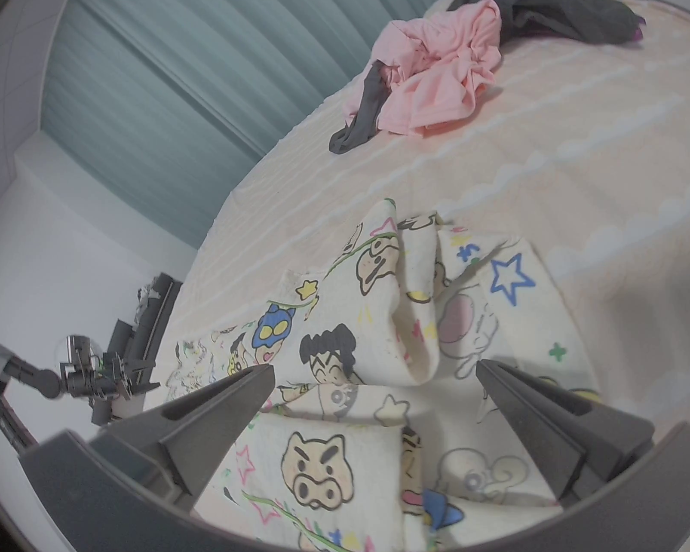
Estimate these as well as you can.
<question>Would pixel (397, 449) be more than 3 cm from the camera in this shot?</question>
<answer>Yes.</answer>
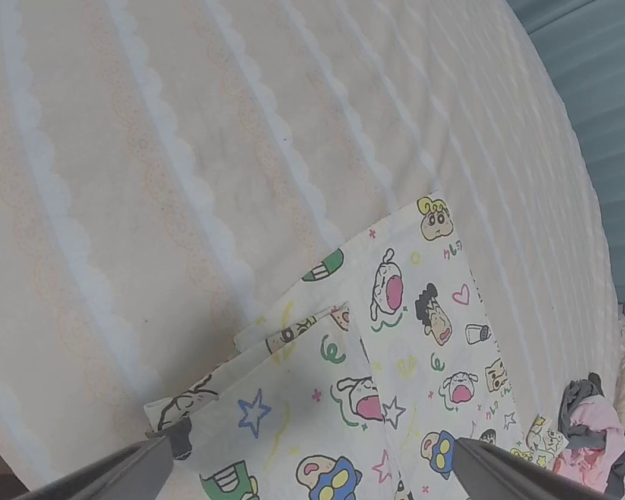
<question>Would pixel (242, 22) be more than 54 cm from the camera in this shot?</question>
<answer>No.</answer>
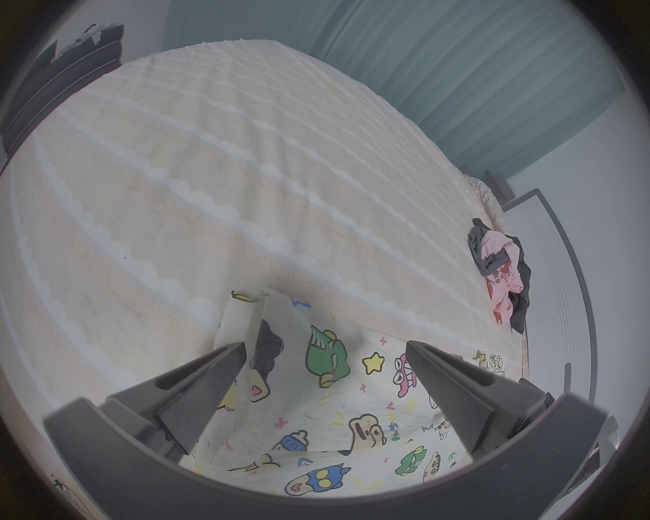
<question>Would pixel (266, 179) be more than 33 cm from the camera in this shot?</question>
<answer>No.</answer>
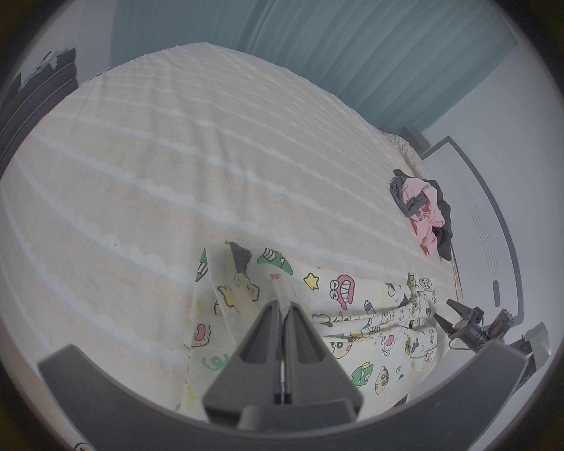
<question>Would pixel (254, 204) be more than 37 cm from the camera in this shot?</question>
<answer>No.</answer>
